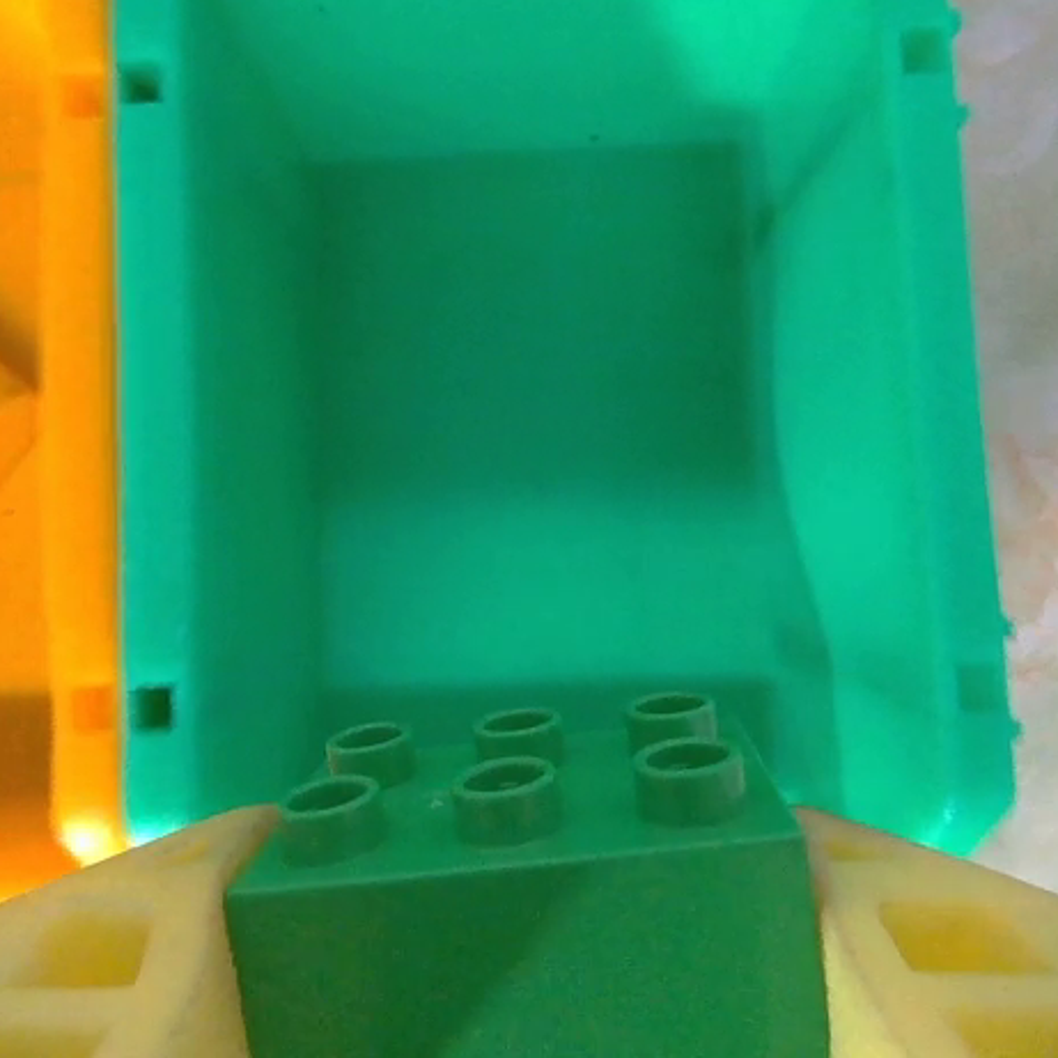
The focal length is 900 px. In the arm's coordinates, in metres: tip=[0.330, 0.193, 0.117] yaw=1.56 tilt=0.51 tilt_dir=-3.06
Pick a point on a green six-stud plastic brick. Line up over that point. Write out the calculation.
Green six-stud plastic brick: pixel (526, 864)
Where the gripper would land: (525, 858)
Offset right in the image ≈ 0.001 m
Offset up in the image ≈ 0.008 m
Image right, in the arm's axes = (cos(yaw), sin(yaw)) = (cos(1.56), sin(1.56)) = (0.011, 1.000)
Image up, in the arm's axes = (-sin(yaw), cos(yaw)) = (-1.000, 0.011)
Move = offset right × image right + offset up × image up = 0.001 × (0.011, 1.000) + 0.008 × (-1.000, 0.011) = (-0.008, 0.001) m
New position = tip + move = (0.330, 0.193) + (-0.008, 0.001) = (0.322, 0.194) m
Distance to move = √((-0.008)² + 0.001²) = 0.008 m
Lined up before the move (within 0.02 m)? 0.008 < 0.02, so yes
